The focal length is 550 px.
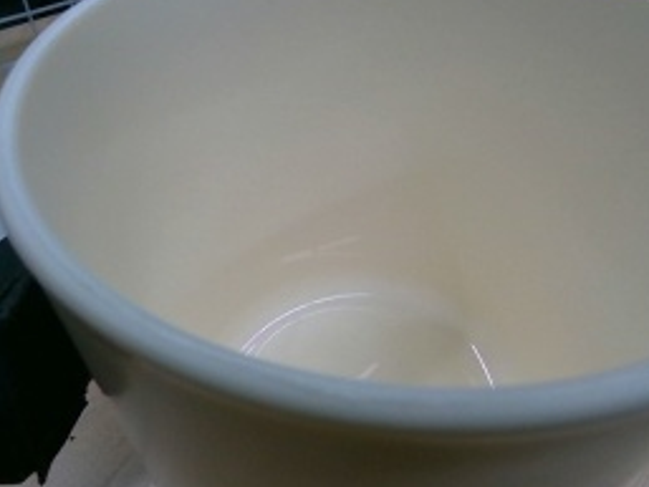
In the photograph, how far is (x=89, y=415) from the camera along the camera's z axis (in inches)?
8.20

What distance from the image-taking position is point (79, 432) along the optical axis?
20.3 centimetres

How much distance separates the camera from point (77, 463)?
0.20 meters

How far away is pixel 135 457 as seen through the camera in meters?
0.20

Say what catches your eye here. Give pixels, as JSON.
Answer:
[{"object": "mug", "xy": [400, 218]}]
